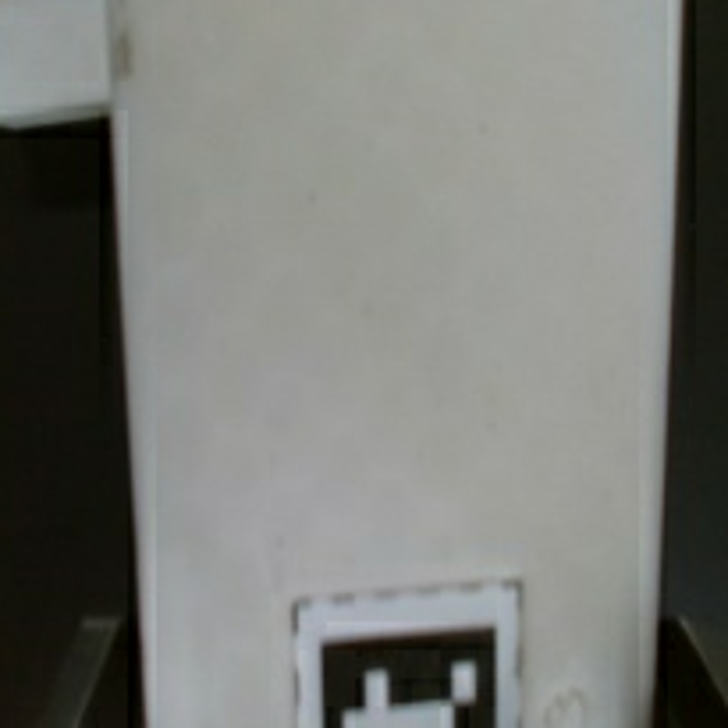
Question: Is the surface at (40, 594) less than 0.4 m out from the lens? Return JSON.
Answer: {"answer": true}

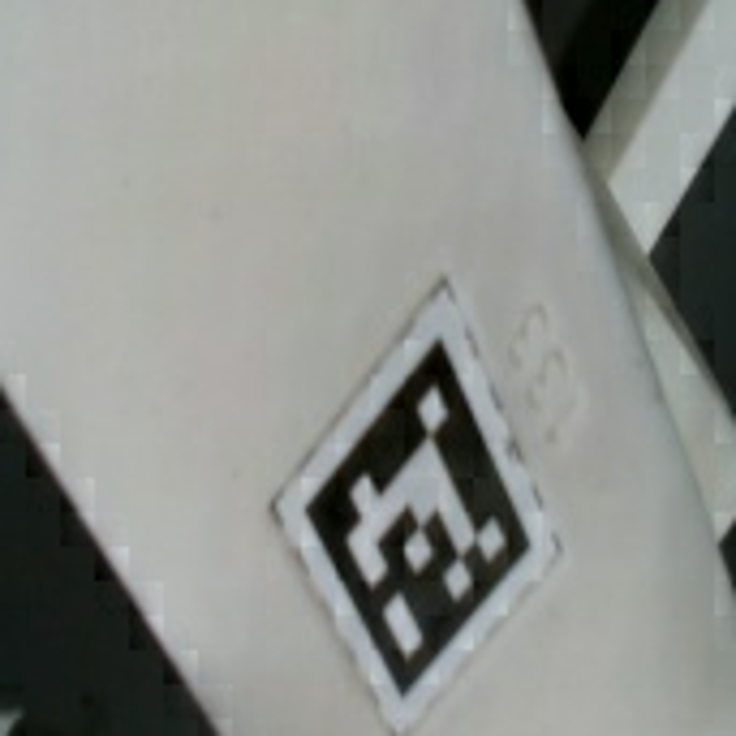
Question: Is the surface at (621, 161) less than 0.4 m out from the lens? Return JSON.
Answer: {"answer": true}

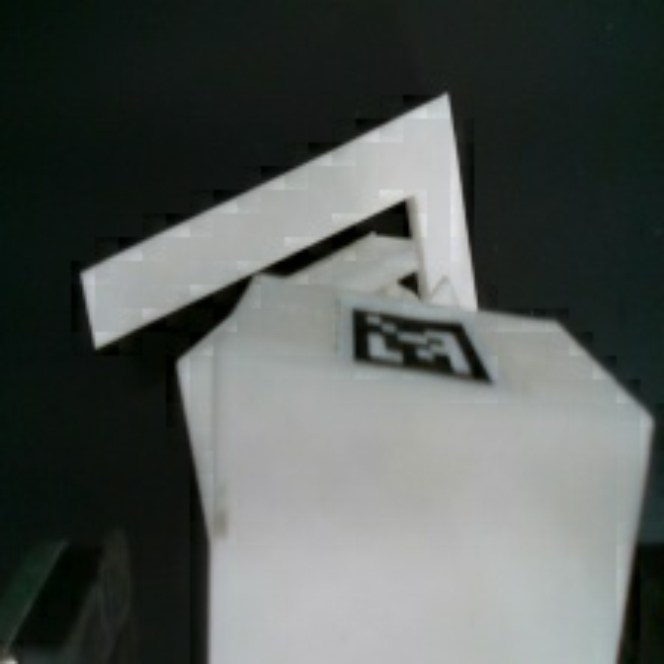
Question: Is the surface at (615, 125) less than 0.5 m out from the lens? Return JSON.
Answer: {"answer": true}

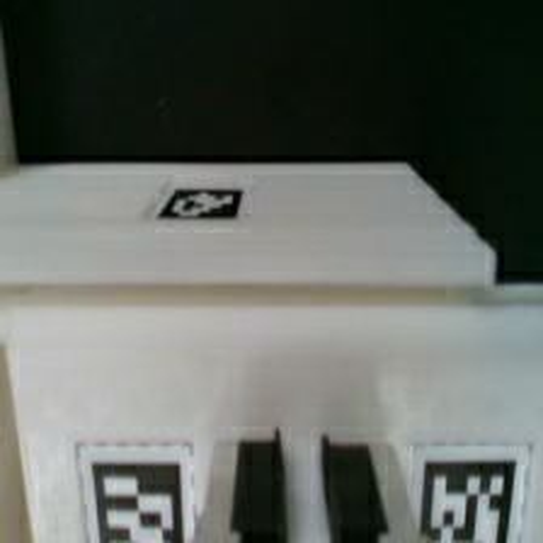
Question: Is the surface at (233, 25) less than 0.2 m out from the lens? Return JSON.
Answer: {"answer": true}

